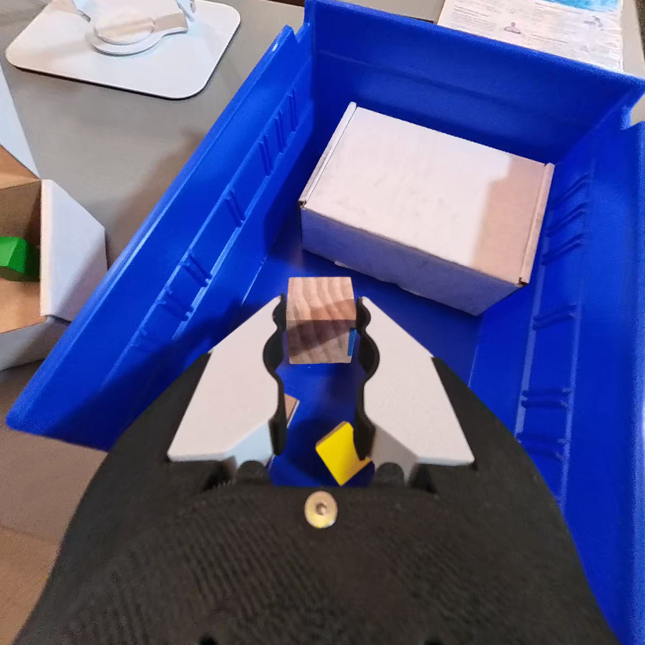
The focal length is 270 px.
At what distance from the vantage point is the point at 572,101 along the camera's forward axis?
0.17 meters

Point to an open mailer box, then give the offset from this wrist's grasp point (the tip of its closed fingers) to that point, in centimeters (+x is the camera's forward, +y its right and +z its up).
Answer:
(66,251), offset (2.7, -17.0, 3.3)

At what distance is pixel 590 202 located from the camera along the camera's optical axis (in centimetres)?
15.7

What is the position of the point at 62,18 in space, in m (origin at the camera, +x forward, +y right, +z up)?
(0.317, -0.304, 0.356)

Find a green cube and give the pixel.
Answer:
(13, 256)

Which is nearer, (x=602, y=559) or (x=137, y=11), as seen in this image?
(x=602, y=559)

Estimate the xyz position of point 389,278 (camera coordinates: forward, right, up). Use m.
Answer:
(0.215, 0.053, 0.035)

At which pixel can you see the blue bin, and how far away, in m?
(216, 251), 0.165 m

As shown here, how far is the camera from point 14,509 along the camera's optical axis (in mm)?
171

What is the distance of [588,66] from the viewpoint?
6.19 inches

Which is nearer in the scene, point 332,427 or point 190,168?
point 190,168

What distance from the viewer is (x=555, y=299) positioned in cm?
15.4

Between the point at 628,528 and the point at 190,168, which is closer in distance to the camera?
the point at 628,528

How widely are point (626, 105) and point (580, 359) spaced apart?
16.1 cm

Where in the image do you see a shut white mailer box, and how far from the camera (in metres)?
(419, 195), 0.186 metres

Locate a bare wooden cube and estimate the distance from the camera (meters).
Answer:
(319, 314), 0.143 meters

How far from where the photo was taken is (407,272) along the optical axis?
199 mm

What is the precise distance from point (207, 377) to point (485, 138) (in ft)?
0.84

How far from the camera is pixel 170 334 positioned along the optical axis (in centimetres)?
15.0

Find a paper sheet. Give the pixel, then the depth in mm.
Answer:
(530, 28), 335 mm

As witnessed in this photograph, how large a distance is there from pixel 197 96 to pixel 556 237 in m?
0.36

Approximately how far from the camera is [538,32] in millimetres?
332

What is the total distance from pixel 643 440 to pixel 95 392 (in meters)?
0.21
